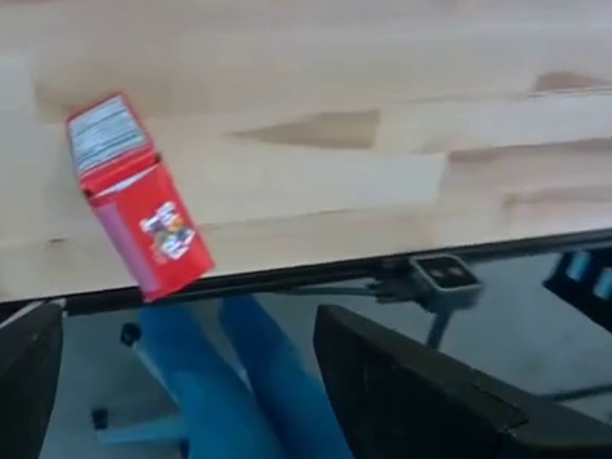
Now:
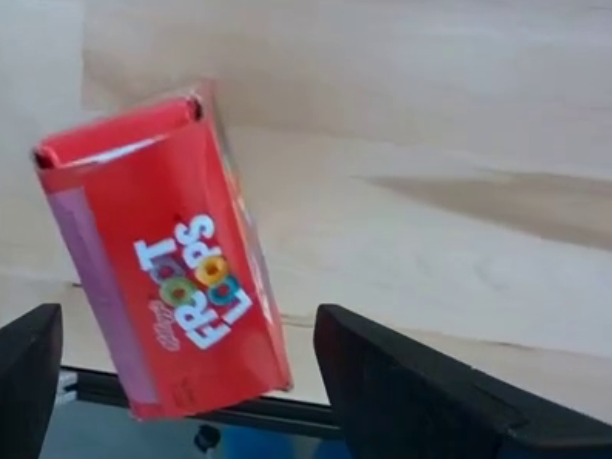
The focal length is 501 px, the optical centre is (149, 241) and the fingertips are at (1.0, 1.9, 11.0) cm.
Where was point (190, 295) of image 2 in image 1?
[168, 237]
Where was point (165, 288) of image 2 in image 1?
[156, 237]
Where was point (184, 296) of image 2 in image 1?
[165, 238]
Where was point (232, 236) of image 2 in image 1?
[181, 206]
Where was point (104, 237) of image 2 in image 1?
[126, 222]
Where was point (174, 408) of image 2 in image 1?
[167, 289]
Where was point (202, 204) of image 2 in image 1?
[167, 197]
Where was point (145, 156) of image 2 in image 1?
[139, 183]
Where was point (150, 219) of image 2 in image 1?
[145, 209]
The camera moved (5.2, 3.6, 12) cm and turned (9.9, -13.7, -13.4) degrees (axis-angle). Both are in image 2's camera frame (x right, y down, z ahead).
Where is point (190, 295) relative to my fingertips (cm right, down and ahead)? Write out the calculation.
In image 1: (168, 237)
Lens distortion: small
With the camera's turn undone = (168, 237) rotated by (-9.9, 13.7, 13.4) degrees = (282, 345)
Disparity in x = 282 − 190 = 92 px
Pixels from centre = 282 − 149 = 133 px
Depth = (focal length × move right − pixels from centre × move ahead) / disparity = (501 × 5.2 − 133 × 12) / 92 = (2605.2 − 1596) / 92 = 1009.2 / 92 = 11.0 cm
Right of the camera = (x − centre x) × depth / focal length = (190 − 149) × 11.0 / 501 = 0.9 cm
Down from the camera = (y − centre y) × depth / focal length = (295 − 241) × 11.0 / 501 = 1.2 cm
From the fingertips = (right, down, depth) − fingertips = (0.9, 1.2, 11.0) − (1.0, 1.9, 11.0) = (-0.1, -0.7, 0.0) cm
Is that point where the fingertips would close? yes
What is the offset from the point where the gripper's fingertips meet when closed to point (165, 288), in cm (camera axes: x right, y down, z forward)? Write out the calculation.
In image 1: (156, 237)
Lens distortion: small
With the camera's turn undone = (156, 237) rotated by (-9.9, 13.7, 13.4) degrees = (269, 342)
Disparity in x = 269 − 165 = 104 px
Pixels from centre = 269 − 149 = 120 px
Depth = (focal length × move right − pixels from centre × move ahead) / disparity = (501 × 5.2 − 120 × 12) / 104 = (2605.2 − 1440) / 104 = 1165.2 / 104 = 11.2 cm
Right of the camera = (x − centre x) × depth / focal length = (165 − 149) × 11.2 / 501 = 0.4 cm
Down from the camera = (y − centre y) × depth / focal length = (288 − 241) × 11.2 / 501 = 1.1 cm
From the fingertips = (right, down, depth) − fingertips = (0.4, 1.1, 11.2) − (1.0, 1.9, 11.0) = (-0.6, -0.8, 0.2) cm
Is that point where the fingertips would close? maybe
